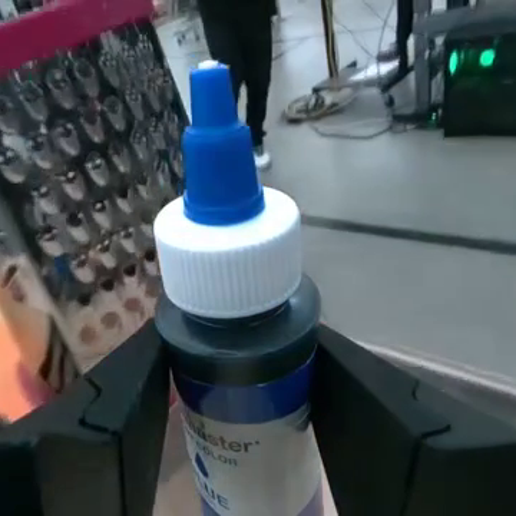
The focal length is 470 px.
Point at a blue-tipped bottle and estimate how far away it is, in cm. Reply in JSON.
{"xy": [238, 308], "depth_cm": 7.9}
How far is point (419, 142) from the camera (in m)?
2.762
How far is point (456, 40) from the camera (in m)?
2.503
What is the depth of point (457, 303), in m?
1.649
